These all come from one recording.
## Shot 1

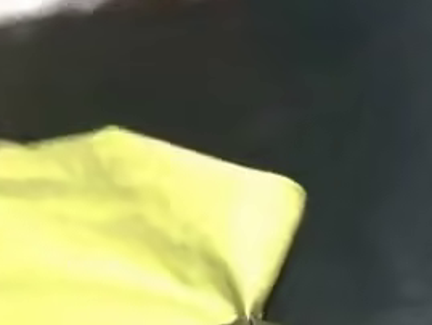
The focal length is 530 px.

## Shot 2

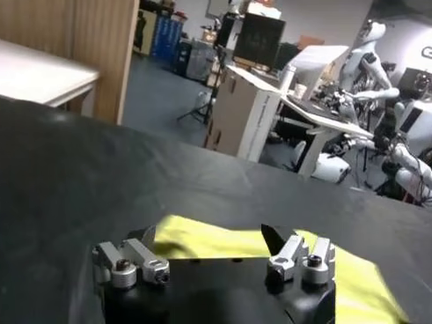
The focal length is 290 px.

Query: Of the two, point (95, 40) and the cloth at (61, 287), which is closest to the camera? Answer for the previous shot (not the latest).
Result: It looks like the cloth at (61, 287) is nearer.
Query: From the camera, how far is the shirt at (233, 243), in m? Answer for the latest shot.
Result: It's 0.378 meters away.
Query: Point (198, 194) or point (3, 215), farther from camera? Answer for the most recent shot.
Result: Looks like point (198, 194).
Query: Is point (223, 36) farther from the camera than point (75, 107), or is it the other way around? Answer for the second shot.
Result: That would be point (223, 36).
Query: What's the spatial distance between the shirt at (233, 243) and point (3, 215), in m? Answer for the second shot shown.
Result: About 0.276 meters apart.
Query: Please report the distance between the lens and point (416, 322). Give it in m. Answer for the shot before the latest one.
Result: I'd say 0.215 meters.
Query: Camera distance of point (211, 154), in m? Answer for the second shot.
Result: Around 0.655 meters.
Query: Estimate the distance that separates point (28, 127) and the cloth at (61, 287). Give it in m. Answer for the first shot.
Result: It comes to 0.246 meters.
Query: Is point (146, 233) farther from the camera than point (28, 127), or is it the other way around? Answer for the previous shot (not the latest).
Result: Point (28, 127) is deeper.
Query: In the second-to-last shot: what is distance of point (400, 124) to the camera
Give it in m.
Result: Maybe 0.327 meters.
